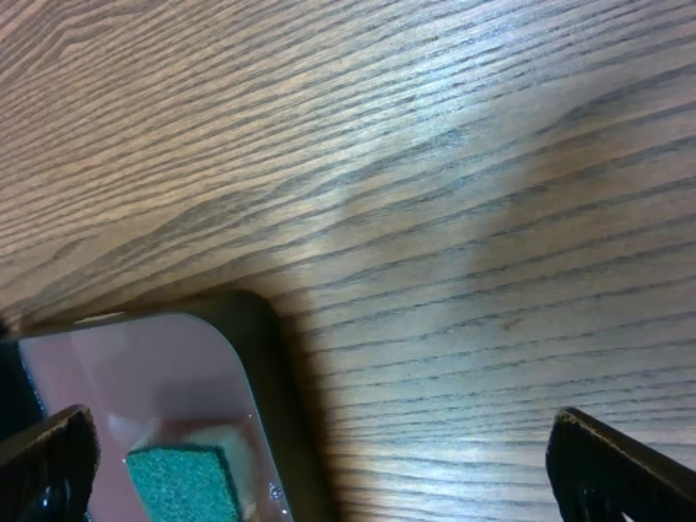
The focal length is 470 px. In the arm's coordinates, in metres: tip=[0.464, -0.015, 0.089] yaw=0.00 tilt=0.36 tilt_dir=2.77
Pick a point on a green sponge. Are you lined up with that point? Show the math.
Green sponge: pixel (181, 476)
Where the gripper would land: (403, 281)
Error right in the image ~ -0.088 m
Error up in the image ~ -0.092 m
Image right, in the arm's axes = (cos(yaw), sin(yaw)) = (cos(0.00), sin(0.00)) = (1.000, 0.000)
Image up, in the arm's axes = (-sin(yaw), cos(yaw)) = (0.000, 1.000)
Move = error right * image right + error up * image up = -0.088 * (1.000, 0.000) + (-0.092) * (0.000, 1.000) = (-0.088, -0.092) m
New position = tip + move = (0.464, -0.015) + (-0.088, -0.092) = (0.376, -0.107) m
Length of the move = sqrt((-0.088)**2 + (-0.092)**2) = 0.127 m
Lined up (within 0.02 m)? 0.127 >= 0.02, so no
